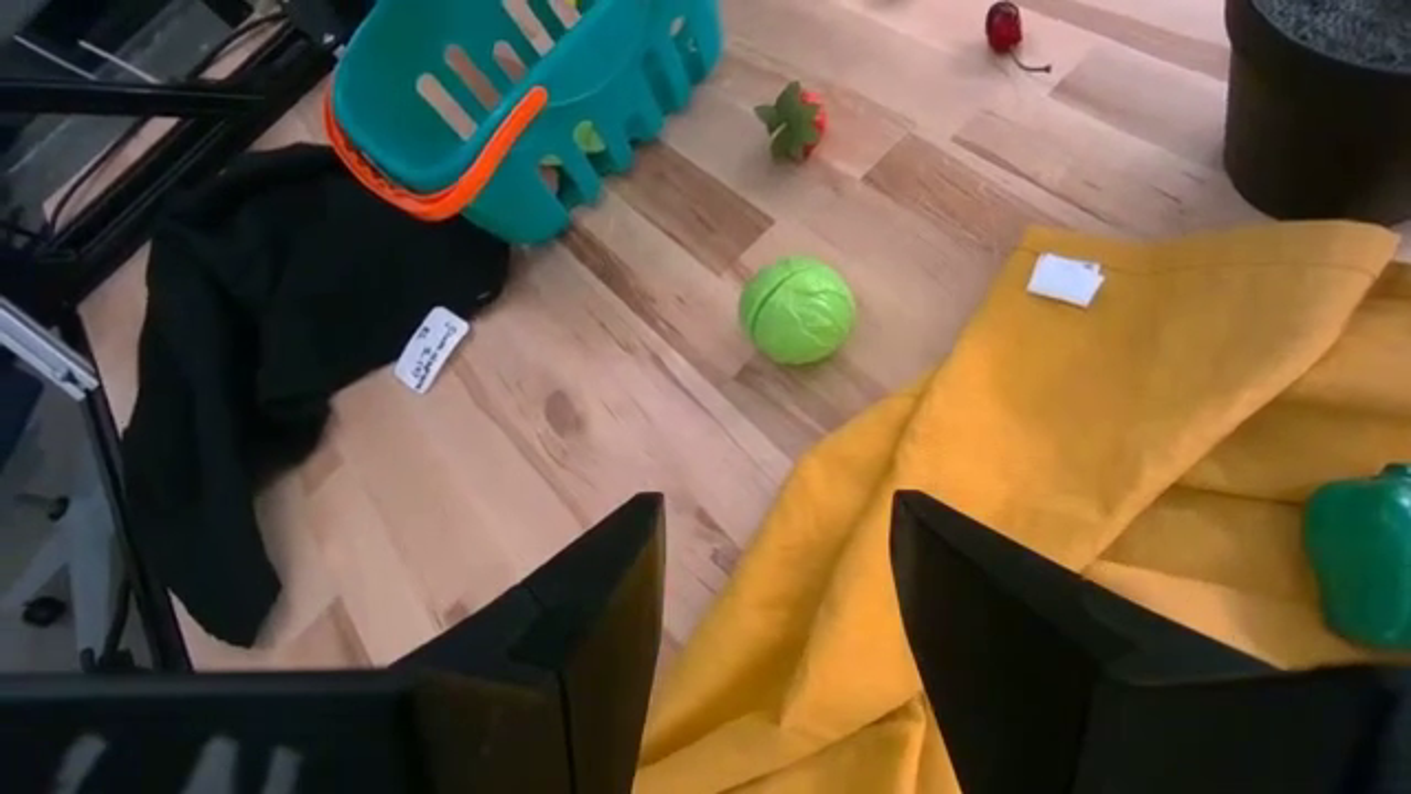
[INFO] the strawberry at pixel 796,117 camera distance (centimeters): 36.9
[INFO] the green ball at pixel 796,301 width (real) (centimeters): 5.0
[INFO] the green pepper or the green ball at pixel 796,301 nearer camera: green pepper
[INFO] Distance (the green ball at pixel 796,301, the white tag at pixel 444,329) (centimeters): 23.0
